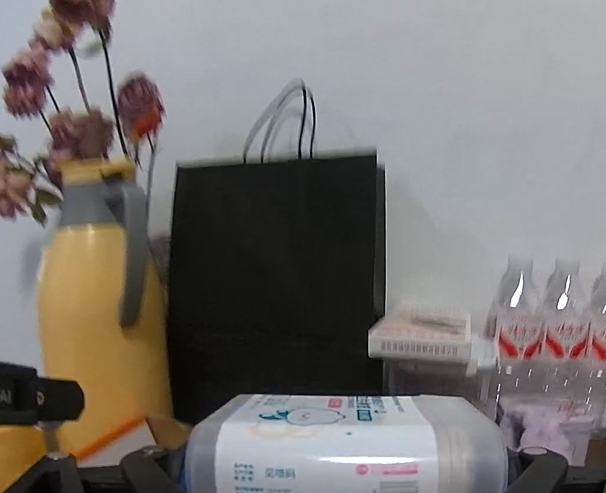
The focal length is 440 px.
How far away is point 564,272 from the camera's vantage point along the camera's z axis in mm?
456

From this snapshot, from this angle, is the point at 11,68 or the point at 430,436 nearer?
the point at 430,436

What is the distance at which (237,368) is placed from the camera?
1.592 ft

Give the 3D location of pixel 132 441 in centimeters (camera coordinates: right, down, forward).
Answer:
(-15.7, 16.6, 34.2)

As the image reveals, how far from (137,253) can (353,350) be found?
23.5 centimetres

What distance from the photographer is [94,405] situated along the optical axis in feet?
1.17

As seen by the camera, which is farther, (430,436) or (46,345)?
(46,345)

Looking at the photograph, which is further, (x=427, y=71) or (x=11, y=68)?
(x=427, y=71)

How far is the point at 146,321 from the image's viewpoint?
0.39 m

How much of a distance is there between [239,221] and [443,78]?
12.45 inches

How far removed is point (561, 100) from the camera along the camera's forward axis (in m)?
0.47

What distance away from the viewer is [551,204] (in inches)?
19.03

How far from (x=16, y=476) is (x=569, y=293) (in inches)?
25.38

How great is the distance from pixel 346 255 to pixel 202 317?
18.9cm

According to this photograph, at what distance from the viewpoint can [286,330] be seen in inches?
18.45

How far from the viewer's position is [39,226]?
727 millimetres

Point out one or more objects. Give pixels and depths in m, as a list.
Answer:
- wipes box [344, 463]: 0.084 m

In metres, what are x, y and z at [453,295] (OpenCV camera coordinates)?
(0.188, 0.058, 0.523)
